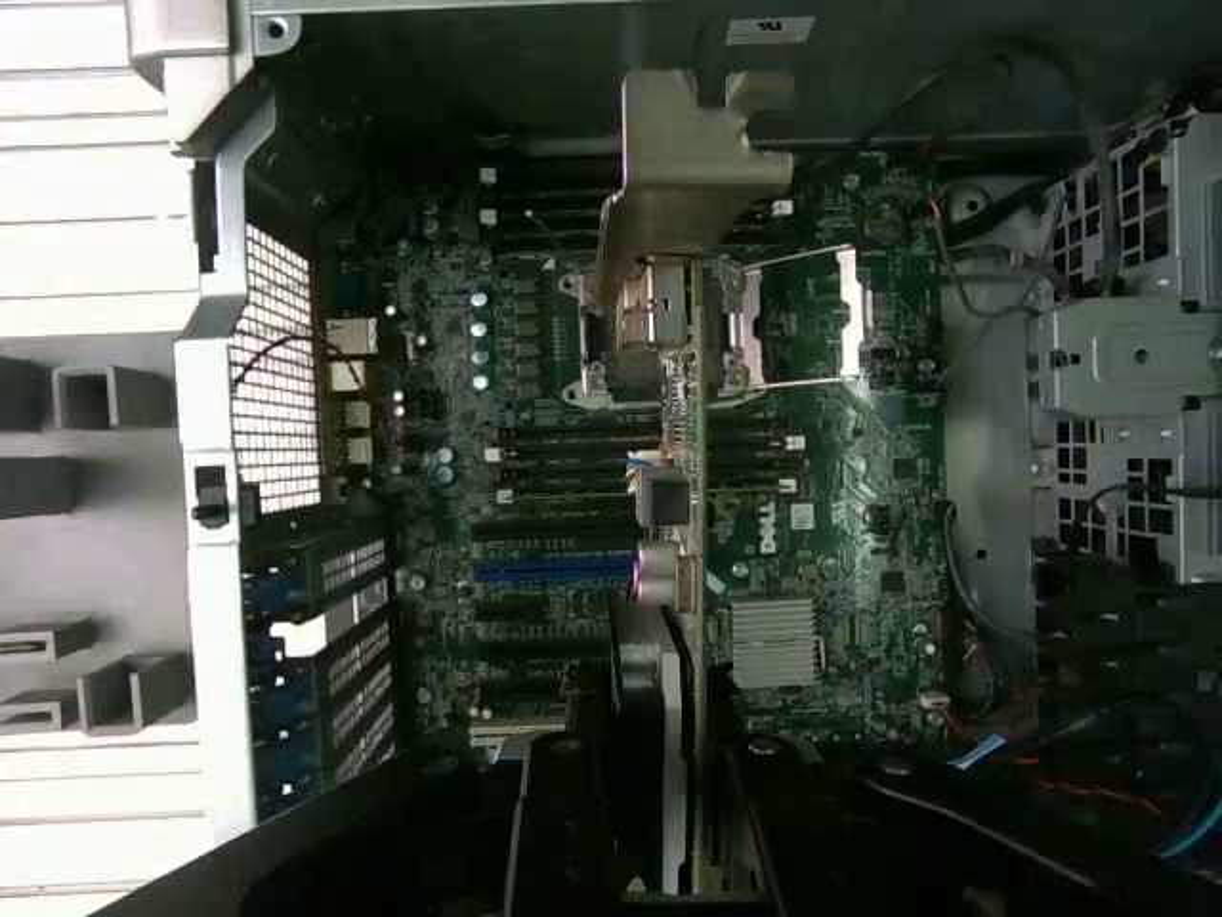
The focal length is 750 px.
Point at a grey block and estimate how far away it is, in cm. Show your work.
Pixel: (90, 396)
Endpoints: (112, 367), (112, 428)
Span in the image = 428 - 367 = 61 px
Actual span ≈ 2.9 cm
Distance = focal length × actual span / span in the image = 750 × 2.9 / 61 = 35.7 cm
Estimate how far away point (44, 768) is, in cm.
40.7
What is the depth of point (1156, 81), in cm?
32.7
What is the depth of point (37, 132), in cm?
39.8
